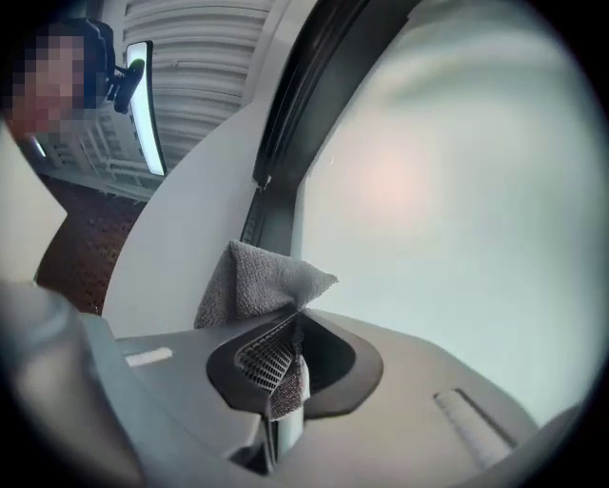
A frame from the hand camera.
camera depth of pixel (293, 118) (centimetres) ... 19.7
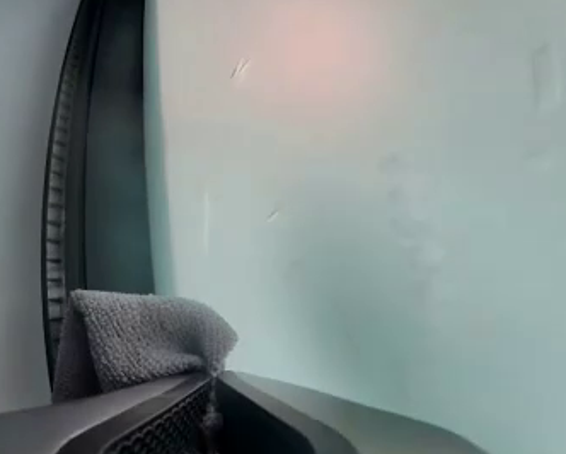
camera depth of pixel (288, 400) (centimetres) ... 7.7
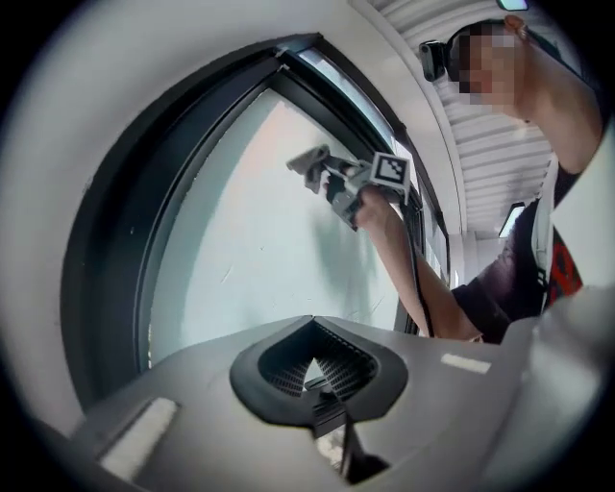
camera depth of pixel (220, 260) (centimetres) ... 21.2
